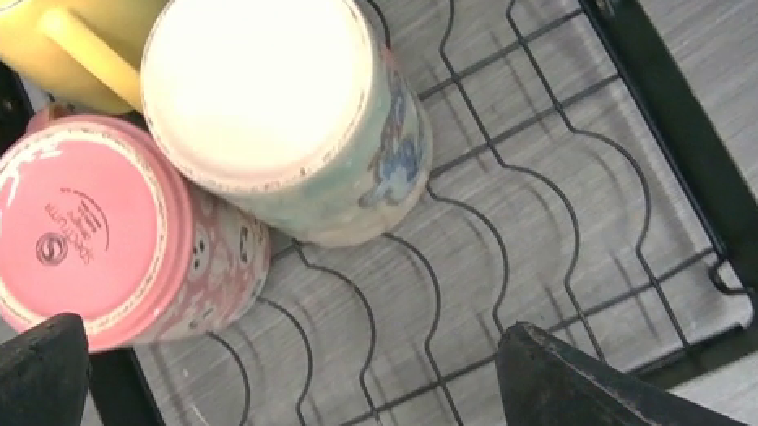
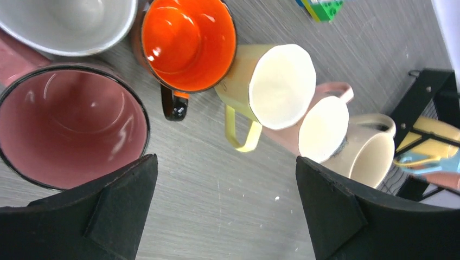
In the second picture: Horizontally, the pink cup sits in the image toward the left.
